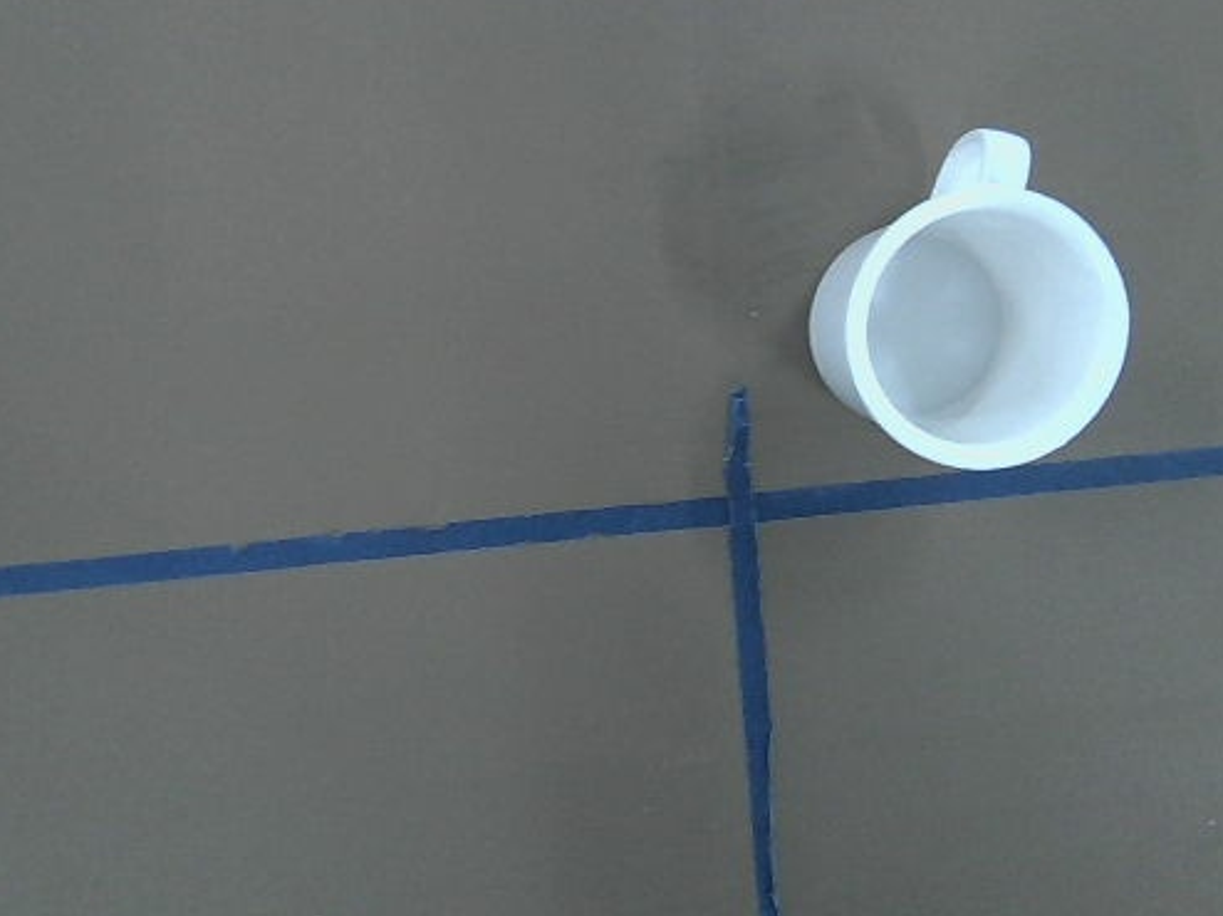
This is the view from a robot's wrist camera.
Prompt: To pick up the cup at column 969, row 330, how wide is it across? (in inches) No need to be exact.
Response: 3 in.

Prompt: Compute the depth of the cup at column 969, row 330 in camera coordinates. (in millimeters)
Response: 375 mm.

